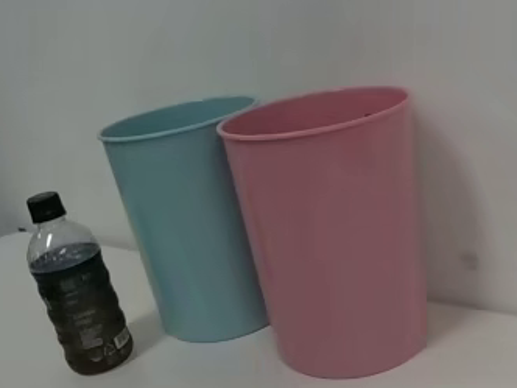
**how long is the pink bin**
267 millimetres

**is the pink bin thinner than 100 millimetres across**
No

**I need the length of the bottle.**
182 millimetres

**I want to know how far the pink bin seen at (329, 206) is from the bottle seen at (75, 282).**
259 millimetres

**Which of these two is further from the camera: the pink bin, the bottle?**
The bottle

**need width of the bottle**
64 millimetres

